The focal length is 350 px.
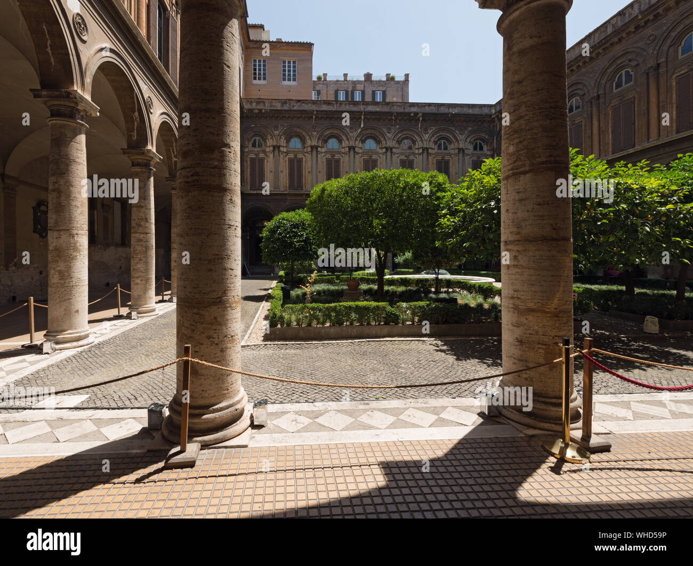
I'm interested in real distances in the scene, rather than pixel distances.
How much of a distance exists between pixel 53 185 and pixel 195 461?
8150 millimetres

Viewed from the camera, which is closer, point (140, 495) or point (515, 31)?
point (140, 495)

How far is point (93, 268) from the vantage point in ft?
71.4

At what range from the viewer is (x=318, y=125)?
113ft

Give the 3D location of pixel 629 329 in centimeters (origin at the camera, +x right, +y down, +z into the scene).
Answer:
(881, 146, 1077)

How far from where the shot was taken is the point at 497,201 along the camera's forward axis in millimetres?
9031

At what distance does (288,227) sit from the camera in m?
18.0

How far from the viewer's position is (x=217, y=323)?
409 centimetres

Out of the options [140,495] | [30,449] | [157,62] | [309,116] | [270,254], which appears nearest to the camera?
[140,495]

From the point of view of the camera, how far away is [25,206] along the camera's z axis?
16500 mm

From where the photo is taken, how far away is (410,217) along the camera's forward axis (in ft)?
47.3

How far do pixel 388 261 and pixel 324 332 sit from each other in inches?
1015

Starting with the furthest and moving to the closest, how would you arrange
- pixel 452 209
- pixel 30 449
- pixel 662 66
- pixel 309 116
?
pixel 309 116
pixel 662 66
pixel 452 209
pixel 30 449

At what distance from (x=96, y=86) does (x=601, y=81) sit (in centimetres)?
3081

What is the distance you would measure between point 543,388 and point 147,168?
1417 centimetres

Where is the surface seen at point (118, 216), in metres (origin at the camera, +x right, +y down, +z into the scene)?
(-16.30, -4.76, 24.72)

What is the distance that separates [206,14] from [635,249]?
32.6 ft

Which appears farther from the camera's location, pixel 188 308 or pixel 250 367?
pixel 250 367

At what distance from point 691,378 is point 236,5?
9824mm

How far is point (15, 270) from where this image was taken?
1599cm

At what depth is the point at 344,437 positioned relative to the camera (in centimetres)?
426

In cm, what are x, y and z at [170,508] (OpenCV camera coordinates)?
(-150, 192, 296)

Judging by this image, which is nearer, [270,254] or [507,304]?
[507,304]
